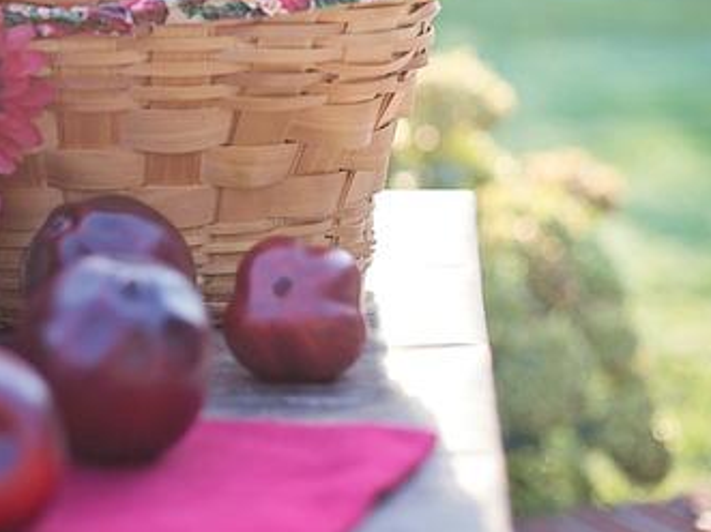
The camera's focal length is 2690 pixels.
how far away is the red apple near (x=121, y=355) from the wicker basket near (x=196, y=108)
Roughly 25 centimetres
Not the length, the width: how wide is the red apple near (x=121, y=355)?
Roughly 7 centimetres
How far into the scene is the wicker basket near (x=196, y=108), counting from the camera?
Roughly 133 centimetres
